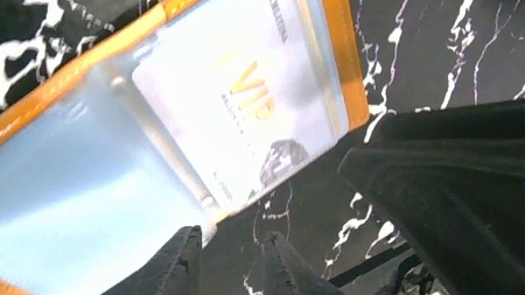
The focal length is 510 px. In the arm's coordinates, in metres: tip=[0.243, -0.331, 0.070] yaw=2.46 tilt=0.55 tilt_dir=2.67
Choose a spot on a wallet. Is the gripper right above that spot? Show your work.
Wallet: at (203, 104)
Where the gripper would land: (171, 162)
Error right in the picture: about 0.013 m
Error up in the picture: about 0.019 m
Picture right, in the arm's axes = (cos(yaw), sin(yaw)) = (cos(2.46), sin(2.46)) = (-0.777, 0.630)
Picture up, in the arm's axes = (-sin(yaw), cos(yaw)) = (-0.630, -0.777)
Move = error right * picture right + error up * picture up = 0.013 * (-0.777, 0.630) + 0.019 * (-0.630, -0.777) = (-0.022, -0.007) m
Goal = tip + move = (0.243, -0.331) + (-0.022, -0.007) = (0.221, -0.338) m
Distance to move = sqrt((-0.022)^2 + (-0.007)^2) = 0.023 m
Lined up (within 0.02 m)? 0.023 >= 0.02, so no
